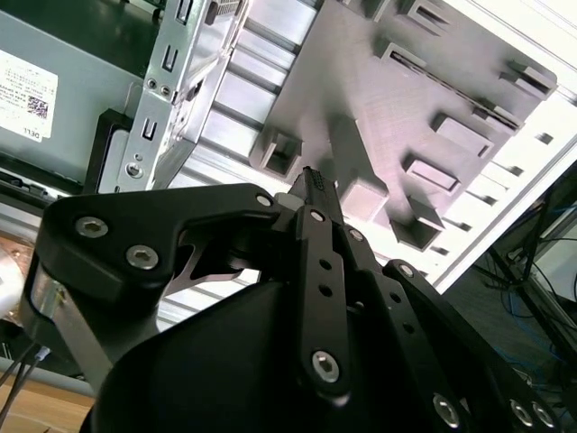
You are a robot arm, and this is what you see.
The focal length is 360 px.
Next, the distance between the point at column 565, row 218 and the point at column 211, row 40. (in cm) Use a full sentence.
From the point at column 565, row 218 to the point at column 211, row 40 it is 139.3 centimetres.

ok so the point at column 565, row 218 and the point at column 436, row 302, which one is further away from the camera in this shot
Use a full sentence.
As for the point at column 565, row 218 and the point at column 436, row 302, the farther away is the point at column 565, row 218.

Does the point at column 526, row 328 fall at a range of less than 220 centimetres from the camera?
Yes.

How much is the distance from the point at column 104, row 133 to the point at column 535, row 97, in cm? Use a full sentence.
Taking depth into account, the point at column 104, row 133 and the point at column 535, row 97 are 35.7 centimetres apart.

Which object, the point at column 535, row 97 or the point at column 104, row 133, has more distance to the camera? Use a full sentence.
Of the point at column 535, row 97 and the point at column 104, row 133, the one farther from the camera is the point at column 535, row 97.

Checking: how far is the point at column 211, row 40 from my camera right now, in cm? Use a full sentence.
From the viewpoint of this photo, the point at column 211, row 40 is 19.3 centimetres away.

